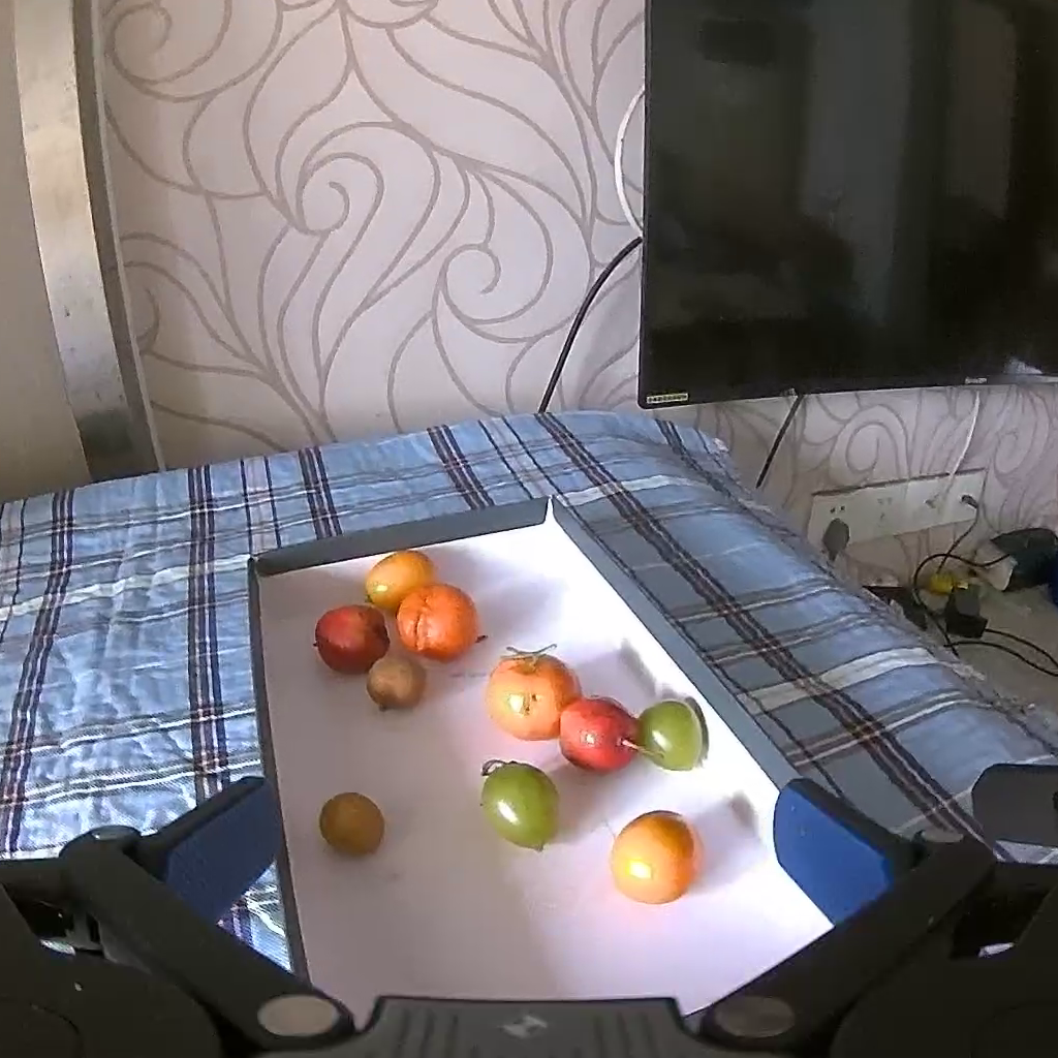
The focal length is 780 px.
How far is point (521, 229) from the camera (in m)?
0.647
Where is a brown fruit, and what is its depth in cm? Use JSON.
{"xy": [349, 822], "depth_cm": 26.6}
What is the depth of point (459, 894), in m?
0.258
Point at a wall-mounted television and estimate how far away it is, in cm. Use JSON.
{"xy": [911, 169], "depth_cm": 62.5}
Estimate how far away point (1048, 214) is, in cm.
69.9
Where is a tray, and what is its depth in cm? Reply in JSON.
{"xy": [453, 911], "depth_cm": 25.2}
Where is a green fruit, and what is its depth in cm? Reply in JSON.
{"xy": [521, 799], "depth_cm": 26.6}
